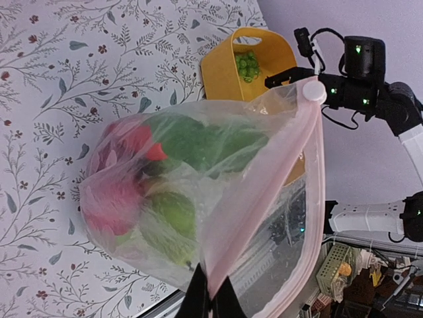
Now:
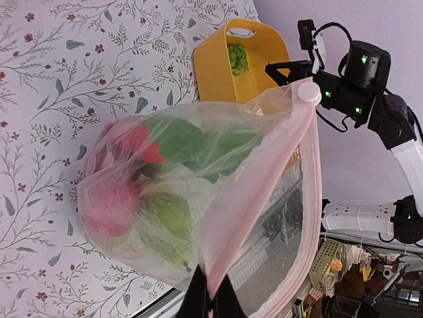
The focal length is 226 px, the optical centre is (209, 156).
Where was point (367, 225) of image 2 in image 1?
[375, 224]
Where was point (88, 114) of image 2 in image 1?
[90, 114]
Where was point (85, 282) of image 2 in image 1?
[86, 282]
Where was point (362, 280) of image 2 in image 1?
[372, 285]
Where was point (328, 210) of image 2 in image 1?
[336, 211]
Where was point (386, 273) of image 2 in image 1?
[396, 277]
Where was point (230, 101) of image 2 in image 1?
[235, 99]
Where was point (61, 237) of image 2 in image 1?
[62, 236]
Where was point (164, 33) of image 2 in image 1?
[167, 34]
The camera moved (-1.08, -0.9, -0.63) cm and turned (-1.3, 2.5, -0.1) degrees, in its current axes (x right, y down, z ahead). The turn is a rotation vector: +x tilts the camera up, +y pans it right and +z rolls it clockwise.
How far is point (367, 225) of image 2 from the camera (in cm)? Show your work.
Match in image 1: (375, 224)
Lens distortion: too large to triangulate
Estimated depth ≈ 41.7 cm
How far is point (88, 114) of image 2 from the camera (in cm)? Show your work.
Match in image 1: (90, 114)
Lens distortion: too large to triangulate
Estimated depth ≈ 31.6 cm
